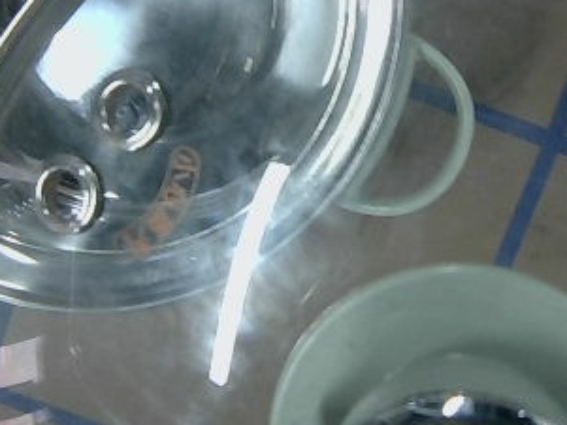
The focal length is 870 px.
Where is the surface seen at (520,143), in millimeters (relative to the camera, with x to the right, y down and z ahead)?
(123, -35, 441)

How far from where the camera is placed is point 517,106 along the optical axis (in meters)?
0.44

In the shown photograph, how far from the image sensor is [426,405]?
0.449ft

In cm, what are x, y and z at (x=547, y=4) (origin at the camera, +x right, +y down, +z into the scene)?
(13.3, -10.5, 42.4)

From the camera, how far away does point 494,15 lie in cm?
43.2

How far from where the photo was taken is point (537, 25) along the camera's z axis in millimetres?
427

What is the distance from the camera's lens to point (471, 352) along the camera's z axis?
0.15 meters

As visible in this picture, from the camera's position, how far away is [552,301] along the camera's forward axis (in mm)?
147

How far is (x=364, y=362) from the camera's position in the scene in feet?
0.51

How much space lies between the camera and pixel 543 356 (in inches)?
5.87

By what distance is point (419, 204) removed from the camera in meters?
0.32
